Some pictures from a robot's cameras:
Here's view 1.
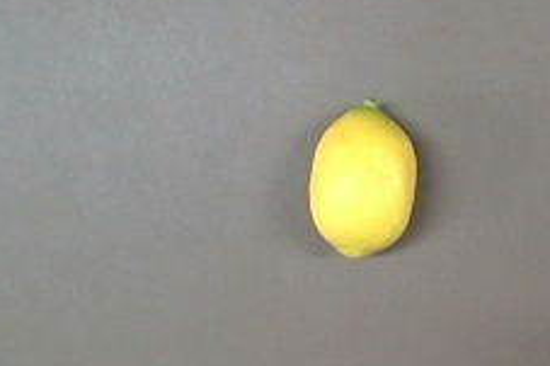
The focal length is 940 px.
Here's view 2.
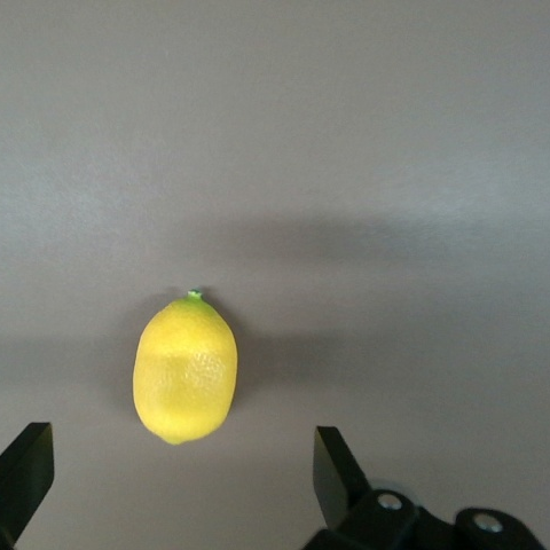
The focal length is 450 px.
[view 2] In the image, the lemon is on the left.
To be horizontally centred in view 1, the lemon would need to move left.
